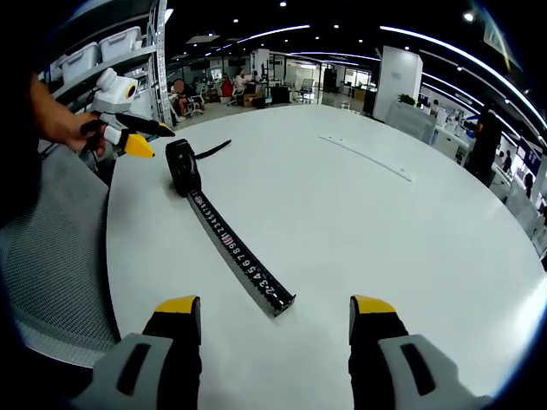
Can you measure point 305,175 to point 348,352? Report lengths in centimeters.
Roughly 29.3cm.
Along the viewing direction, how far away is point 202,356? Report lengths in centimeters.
That's 11.5cm.
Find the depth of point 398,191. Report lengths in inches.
It's roughly 12.4in from the lens.
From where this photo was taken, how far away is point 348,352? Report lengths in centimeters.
About 11.8cm.
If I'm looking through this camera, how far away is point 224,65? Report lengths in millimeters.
I'd say 4720mm.
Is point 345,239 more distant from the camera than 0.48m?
No
